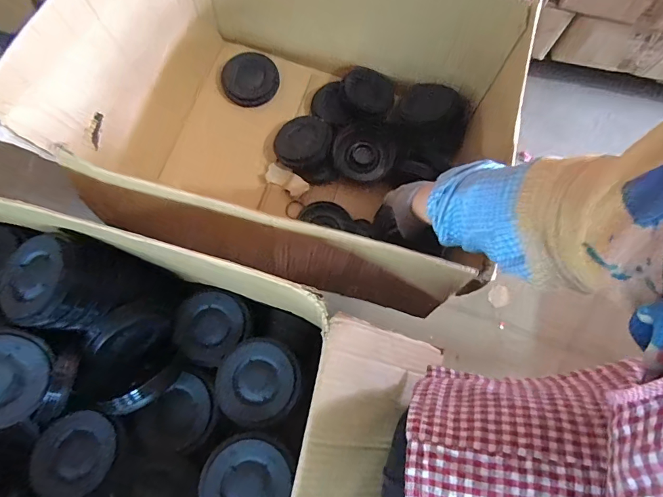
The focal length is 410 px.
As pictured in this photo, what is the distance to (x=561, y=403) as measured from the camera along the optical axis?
0.352 metres

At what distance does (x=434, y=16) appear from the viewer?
0.723 m

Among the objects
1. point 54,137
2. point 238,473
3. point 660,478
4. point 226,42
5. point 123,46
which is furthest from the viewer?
point 226,42

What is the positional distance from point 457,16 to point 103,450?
0.865 meters

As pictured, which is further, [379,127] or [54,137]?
[379,127]

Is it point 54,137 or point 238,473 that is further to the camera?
point 54,137

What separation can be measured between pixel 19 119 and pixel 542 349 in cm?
112.6

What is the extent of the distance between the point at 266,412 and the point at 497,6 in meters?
0.721

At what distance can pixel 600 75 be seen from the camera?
1.301 metres

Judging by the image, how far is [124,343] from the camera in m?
0.595

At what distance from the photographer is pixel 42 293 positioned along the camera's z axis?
1.699ft

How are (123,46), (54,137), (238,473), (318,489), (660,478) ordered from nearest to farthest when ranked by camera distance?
(660,478) < (318,489) < (238,473) < (54,137) < (123,46)

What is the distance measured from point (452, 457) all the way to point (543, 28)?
1276 millimetres

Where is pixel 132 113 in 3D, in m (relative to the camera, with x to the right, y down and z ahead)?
(-0.381, -0.259, 0.788)

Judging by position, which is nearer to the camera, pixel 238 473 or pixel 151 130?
pixel 238 473

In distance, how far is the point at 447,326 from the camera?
1.151m

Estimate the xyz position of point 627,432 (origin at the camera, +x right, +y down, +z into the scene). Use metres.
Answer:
(0.170, 0.106, 0.237)

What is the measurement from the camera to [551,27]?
46.02 inches

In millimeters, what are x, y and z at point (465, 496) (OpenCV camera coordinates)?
(99, 184, 304)

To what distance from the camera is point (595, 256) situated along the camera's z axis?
0.930ft

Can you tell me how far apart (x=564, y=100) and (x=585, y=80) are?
3.43 inches

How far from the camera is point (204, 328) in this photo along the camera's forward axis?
0.645m

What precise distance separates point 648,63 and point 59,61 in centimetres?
151.4
